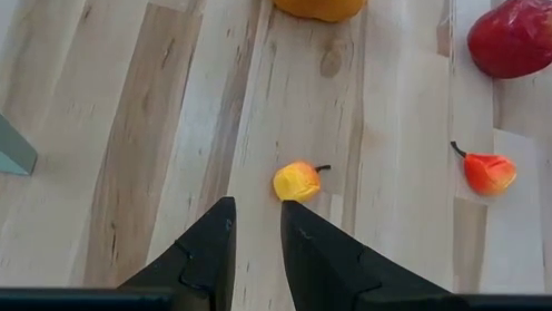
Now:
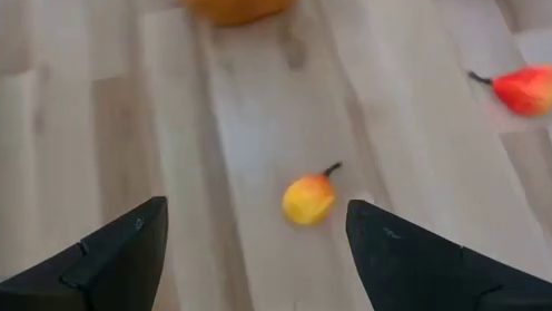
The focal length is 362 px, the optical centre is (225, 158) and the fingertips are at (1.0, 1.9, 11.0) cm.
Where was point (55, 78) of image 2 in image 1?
out of view
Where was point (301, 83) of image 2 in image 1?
[325, 88]
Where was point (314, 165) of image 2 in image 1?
[310, 158]
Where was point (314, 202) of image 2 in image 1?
[302, 185]
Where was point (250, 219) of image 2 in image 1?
[242, 179]
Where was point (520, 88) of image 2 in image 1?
[483, 168]
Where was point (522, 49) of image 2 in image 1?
[495, 141]
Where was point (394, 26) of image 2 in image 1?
[413, 79]
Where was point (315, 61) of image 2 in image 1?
[343, 77]
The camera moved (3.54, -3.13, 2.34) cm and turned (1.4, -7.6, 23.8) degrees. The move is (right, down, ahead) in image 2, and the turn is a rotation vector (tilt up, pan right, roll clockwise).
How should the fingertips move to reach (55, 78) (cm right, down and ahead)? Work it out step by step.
Same point in image 1: out of view, so can't triangulate
Depth ≈ 27.1 cm
Right of the camera = (x − centre x) × depth / focal length = (55 − 225) × 27.1 / 362 = -12.7 cm
Down from the camera = (y − centre y) × depth / focal length = (78 − 158) × 27.1 / 362 = -6.0 cm
From the fingertips = (right, down, depth) − fingertips = (-12.7, -6.0, 27.1) − (1.0, 1.9, 11.0) = (-13.7, -7.9, 16.1) cm
Between the fingers? no
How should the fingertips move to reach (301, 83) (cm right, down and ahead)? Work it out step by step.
Same point in image 1: (325, 88)
Lens distortion: small
Corrected for the turn = (325, 88) rotated by (-1.4, 7.6, -23.8) degrees = (340, 49)
Shift in x = 340 − 301 = 39 px
Pixels from centre = 340 − 225 = 115 px
Depth = (focal length × move right − pixels from centre × move ahead) / shift = (362 × 3.54 − 115 × 2.34) / 39 = (1281.48 − 269.1) / 39 = 1012.38 / 39 = 26.0 cm
Right of the camera = (x − centre x) × depth / focal length = (301 − 225) × 26.0 / 362 = 5.5 cm
Down from the camera = (y − centre y) × depth / focal length = (83 − 158) × 26.0 / 362 = -5.4 cm
From the fingertips = (right, down, depth) − fingertips = (5.5, -5.4, 26.0) − (1.0, 1.9, 11.0) = (4.5, -7.3, 15.0) cm
Between the fingers? no
